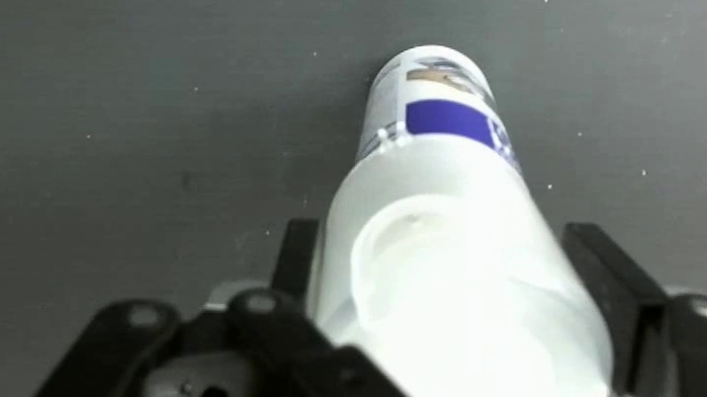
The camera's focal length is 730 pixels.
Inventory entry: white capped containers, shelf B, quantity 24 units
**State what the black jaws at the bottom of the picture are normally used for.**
They are normally used for gripping and holding objects.

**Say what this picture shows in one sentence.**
A white bottle or canister with a white cap and a partly purple label is held between the black jaws of a gripper above a dark surface.

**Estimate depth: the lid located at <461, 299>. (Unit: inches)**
5.5 inches

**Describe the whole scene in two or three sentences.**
A white, rounded container with a printed label that includes a purple block sits between two black gripper fingers. Its pale cap end is closest to the camera and looks blurry and overexposed. Behind it is a plain dark grey surface dotted with small light specks.

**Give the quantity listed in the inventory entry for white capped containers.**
The listed quantity is 24 units.

